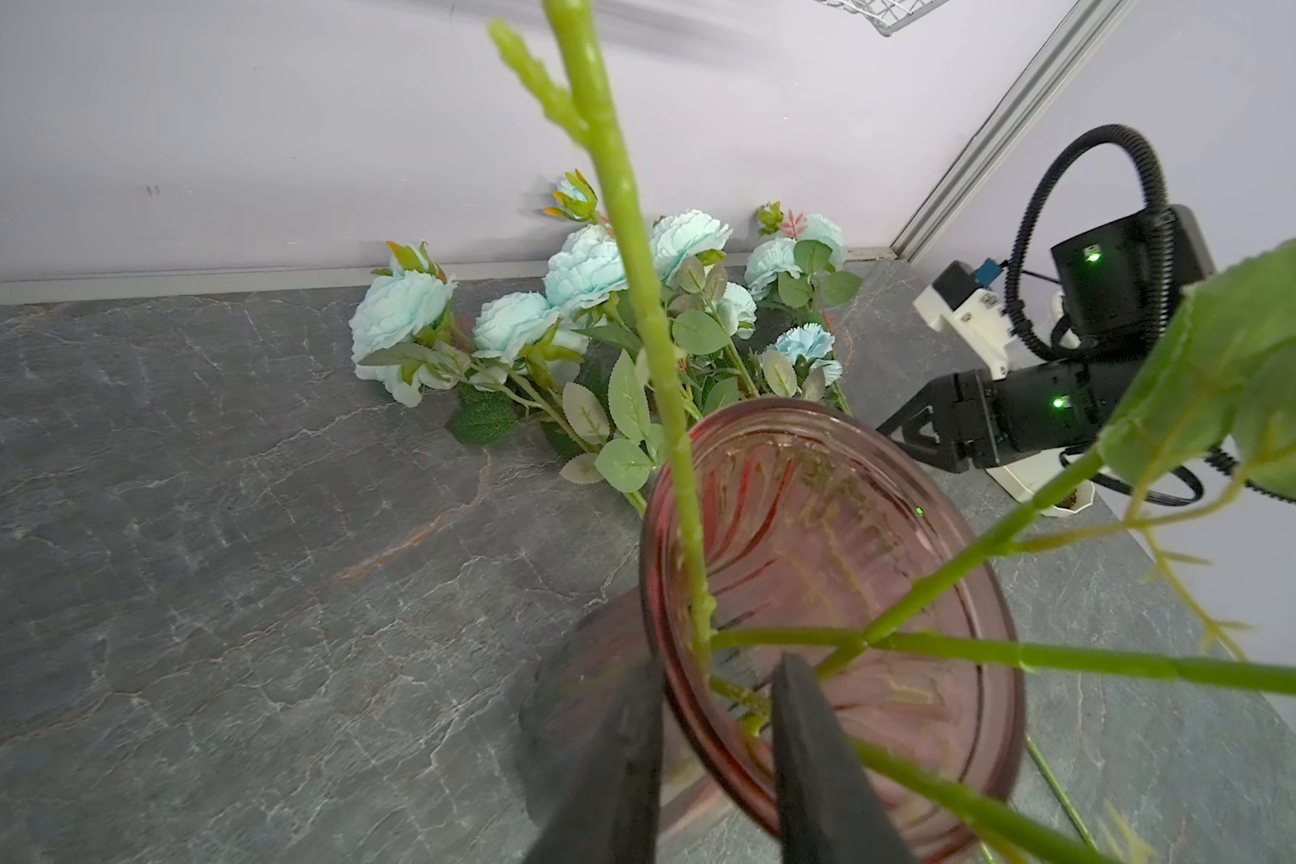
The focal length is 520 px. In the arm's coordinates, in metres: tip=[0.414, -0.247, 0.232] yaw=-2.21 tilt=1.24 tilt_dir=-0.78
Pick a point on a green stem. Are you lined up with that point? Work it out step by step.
Green stem: pixel (574, 17)
Where the gripper would land, going straight down: (704, 690)
Offset right in the picture: about -0.047 m
Offset up in the picture: about 0.038 m
Picture right, in the arm's axes = (cos(yaw), sin(yaw)) = (cos(-2.21), sin(-2.21)) = (-0.597, -0.803)
Picture up, in the arm's axes = (-sin(yaw), cos(yaw)) = (0.803, -0.597)
Move = offset right * picture right + offset up * picture up = -0.047 * (-0.597, -0.803) + 0.038 * (0.803, -0.597) = (0.059, 0.015) m
Goal = tip + move = (0.414, -0.247) + (0.059, 0.015) = (0.473, -0.232) m
Length of the move = sqrt(0.059^2 + 0.015^2) = 0.061 m
Lined up (within 0.02 m)? 0.061 >= 0.02, so no
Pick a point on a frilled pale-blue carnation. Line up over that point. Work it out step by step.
Frilled pale-blue carnation: pixel (585, 271)
Where the gripper would land, going straight down: (704, 690)
Offset right in the picture: about -0.036 m
Offset up in the picture: about 0.270 m
Picture right, in the arm's axes = (cos(yaw), sin(yaw)) = (cos(-2.21), sin(-2.21)) = (-0.597, -0.803)
Picture up, in the arm's axes = (-sin(yaw), cos(yaw)) = (0.803, -0.597)
Move = offset right * picture right + offset up * picture up = -0.036 * (-0.597, -0.803) + 0.270 * (0.803, -0.597) = (0.238, -0.132) m
Goal = tip + move = (0.414, -0.247) + (0.238, -0.132) = (0.652, -0.379) m
Length of the move = sqrt(0.238^2 + (-0.132)^2) = 0.272 m
Lined up to begin with (within 0.02 m)? 0.272 >= 0.02, so no
